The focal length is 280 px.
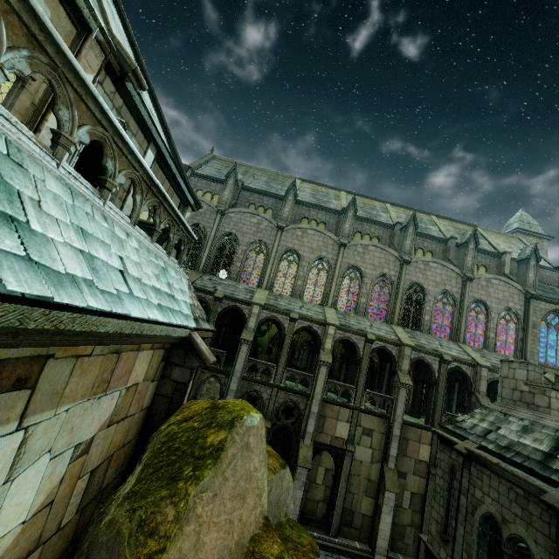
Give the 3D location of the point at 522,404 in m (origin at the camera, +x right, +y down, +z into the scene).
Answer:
(9.13, 4.71, 10.49)

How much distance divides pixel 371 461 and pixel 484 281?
19.2m

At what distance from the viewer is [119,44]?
6.68 metres

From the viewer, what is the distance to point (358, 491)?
19328mm

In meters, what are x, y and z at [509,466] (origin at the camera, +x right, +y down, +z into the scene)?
(7.13, 5.81, 8.66)

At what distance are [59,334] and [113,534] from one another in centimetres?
264

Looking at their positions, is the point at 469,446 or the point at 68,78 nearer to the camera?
the point at 68,78

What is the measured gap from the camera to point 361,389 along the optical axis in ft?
68.1

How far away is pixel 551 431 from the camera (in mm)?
8875

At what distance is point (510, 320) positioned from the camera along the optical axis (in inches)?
1019

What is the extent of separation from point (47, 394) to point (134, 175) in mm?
3665

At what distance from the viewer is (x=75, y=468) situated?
154 inches

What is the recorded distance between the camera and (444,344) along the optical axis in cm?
2352

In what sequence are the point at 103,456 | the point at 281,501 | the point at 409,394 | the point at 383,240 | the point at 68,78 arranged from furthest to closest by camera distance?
the point at 383,240 > the point at 409,394 > the point at 281,501 > the point at 103,456 > the point at 68,78

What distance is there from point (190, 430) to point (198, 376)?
16.9 metres

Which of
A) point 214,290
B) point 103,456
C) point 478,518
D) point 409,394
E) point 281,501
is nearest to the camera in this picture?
point 103,456

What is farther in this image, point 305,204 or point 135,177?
point 305,204

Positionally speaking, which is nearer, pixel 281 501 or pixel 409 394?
pixel 281 501

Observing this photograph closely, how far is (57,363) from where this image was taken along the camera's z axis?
9.84ft

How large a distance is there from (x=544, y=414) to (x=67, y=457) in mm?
13406

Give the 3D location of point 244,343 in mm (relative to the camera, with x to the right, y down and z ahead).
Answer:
(-2530, 4709, 20500)

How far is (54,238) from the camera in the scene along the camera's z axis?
273 centimetres

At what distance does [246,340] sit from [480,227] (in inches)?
1374
